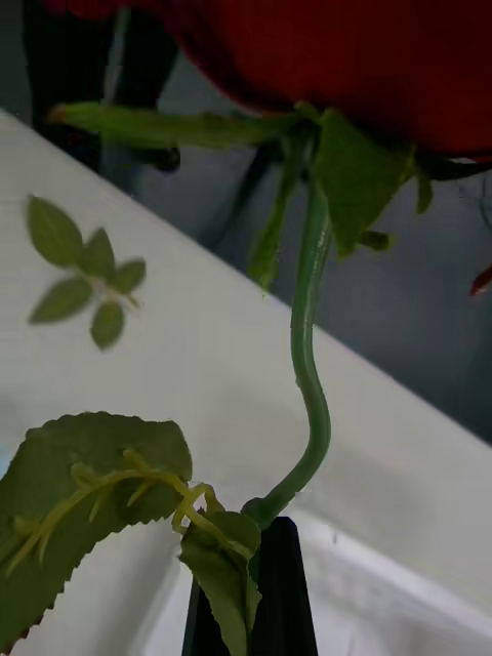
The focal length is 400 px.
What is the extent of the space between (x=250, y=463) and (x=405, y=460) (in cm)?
18.1

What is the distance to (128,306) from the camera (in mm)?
383

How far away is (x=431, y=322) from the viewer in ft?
5.044

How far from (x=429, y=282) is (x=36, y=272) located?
1542 mm

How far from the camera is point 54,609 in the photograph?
0.294 meters

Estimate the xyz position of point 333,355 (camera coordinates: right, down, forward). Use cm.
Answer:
(10.3, 2.9, 44.7)

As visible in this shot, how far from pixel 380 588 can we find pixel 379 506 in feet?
0.237

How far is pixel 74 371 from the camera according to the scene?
349 mm

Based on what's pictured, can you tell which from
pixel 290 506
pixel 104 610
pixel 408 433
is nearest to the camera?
pixel 104 610

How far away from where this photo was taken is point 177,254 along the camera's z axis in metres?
0.419

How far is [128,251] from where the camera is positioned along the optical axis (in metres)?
0.401

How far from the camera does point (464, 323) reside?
160.3 centimetres

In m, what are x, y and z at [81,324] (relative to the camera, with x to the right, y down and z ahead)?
(-0.144, -0.005, 0.364)

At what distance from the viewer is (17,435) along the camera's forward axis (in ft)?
1.049

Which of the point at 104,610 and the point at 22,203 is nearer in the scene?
the point at 104,610

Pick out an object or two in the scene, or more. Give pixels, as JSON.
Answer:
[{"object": "serrated leaf", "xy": [83, 482]}]

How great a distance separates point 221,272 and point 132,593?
0.301 metres
